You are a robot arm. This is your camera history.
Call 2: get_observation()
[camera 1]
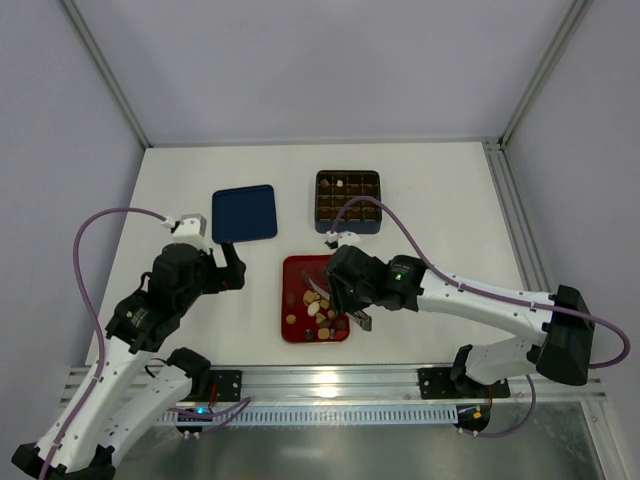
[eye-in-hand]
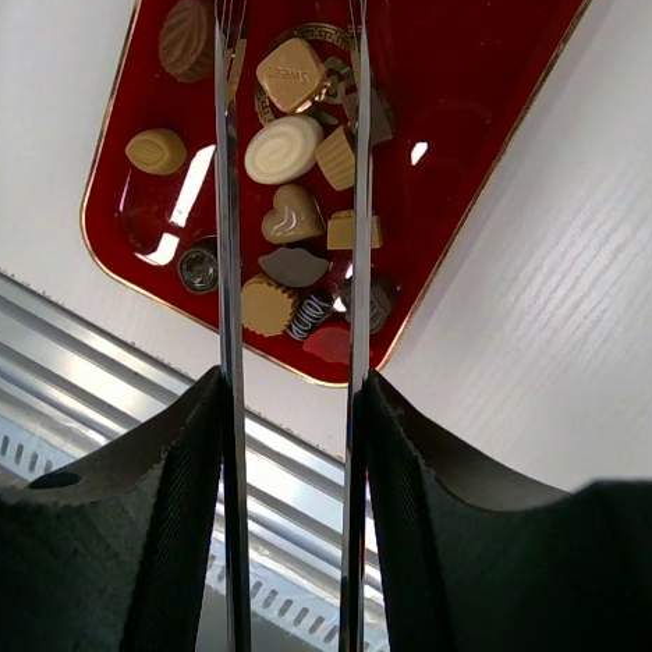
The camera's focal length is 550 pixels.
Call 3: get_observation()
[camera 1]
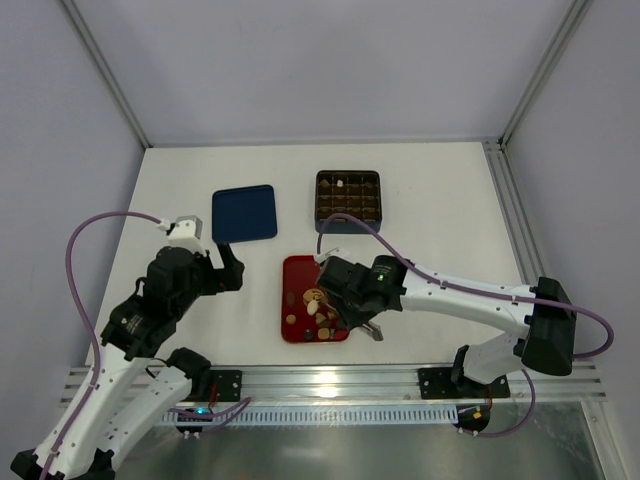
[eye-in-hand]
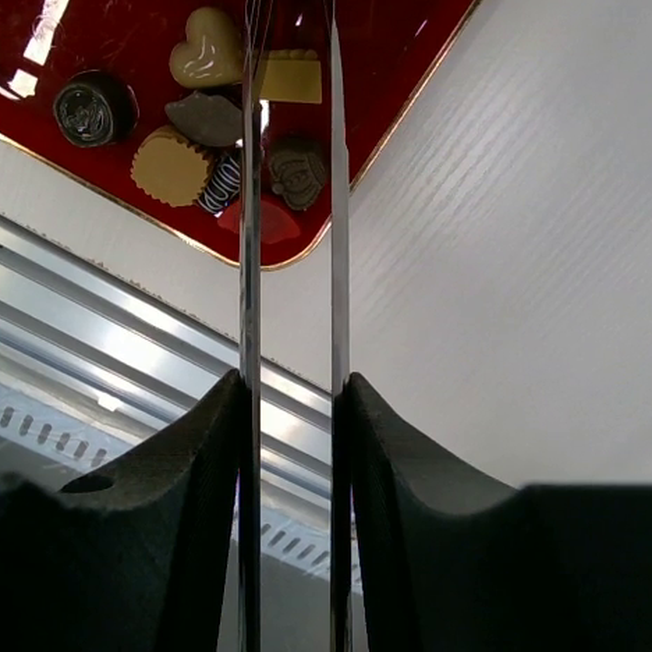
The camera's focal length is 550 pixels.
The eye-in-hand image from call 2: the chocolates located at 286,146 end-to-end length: 0.04 m
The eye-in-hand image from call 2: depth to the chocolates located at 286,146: 0.24 m
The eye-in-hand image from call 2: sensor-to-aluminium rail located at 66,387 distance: 0.33 m
